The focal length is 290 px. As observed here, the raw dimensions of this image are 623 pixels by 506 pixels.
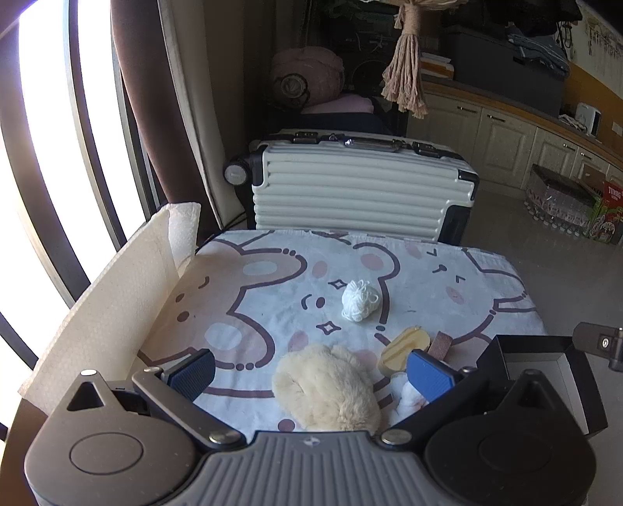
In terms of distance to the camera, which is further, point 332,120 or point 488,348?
point 332,120

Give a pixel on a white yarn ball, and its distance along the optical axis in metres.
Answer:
(359,300), 0.431 metres

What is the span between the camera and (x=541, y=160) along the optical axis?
1096 mm

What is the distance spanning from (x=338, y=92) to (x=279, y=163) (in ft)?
1.264

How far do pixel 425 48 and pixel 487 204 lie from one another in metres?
1.062

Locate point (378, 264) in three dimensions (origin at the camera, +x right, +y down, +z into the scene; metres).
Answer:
(0.134, -0.036, 0.559)

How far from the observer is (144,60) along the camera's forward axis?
0.308 meters

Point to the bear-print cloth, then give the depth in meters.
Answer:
(428,273), 0.542 meters

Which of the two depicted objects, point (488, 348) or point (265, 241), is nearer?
point (488, 348)

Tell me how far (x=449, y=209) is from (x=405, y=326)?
29.5 centimetres

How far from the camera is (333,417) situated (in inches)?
10.97

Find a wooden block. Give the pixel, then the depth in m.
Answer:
[403, 345], 0.394 m

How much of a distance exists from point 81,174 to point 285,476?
55.6 centimetres

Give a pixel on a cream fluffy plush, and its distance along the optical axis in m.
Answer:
[325,389], 0.295 m

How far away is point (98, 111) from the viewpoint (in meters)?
0.359

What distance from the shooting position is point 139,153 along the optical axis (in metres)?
0.491

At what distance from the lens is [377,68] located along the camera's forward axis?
1027mm

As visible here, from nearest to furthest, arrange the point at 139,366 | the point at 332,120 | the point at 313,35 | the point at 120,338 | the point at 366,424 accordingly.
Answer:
1. the point at 366,424
2. the point at 120,338
3. the point at 139,366
4. the point at 332,120
5. the point at 313,35

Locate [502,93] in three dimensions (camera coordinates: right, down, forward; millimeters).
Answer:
(1036, -1022, 1052)

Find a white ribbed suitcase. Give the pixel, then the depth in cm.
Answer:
(358, 187), 55.7 cm

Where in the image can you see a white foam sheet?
[117,296]

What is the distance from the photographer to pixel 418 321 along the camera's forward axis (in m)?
0.453

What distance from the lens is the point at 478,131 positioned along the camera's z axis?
110.3 cm
